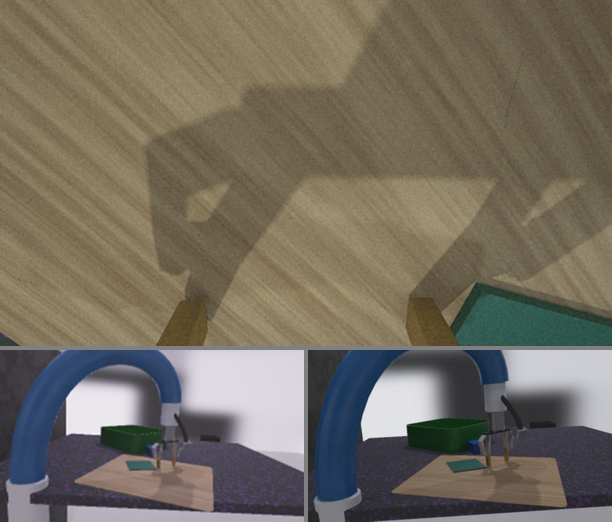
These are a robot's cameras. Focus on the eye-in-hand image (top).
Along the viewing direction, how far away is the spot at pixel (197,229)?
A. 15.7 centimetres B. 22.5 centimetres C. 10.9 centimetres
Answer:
C
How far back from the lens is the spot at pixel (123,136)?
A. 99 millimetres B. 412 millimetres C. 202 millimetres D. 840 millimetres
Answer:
A
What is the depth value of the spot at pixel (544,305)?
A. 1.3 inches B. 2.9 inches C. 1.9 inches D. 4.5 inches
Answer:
D
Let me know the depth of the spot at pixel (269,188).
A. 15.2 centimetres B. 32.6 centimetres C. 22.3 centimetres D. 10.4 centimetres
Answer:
D
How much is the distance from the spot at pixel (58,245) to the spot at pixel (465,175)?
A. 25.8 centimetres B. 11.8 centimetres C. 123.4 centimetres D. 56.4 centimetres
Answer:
B
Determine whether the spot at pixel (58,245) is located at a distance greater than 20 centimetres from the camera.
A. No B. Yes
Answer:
A
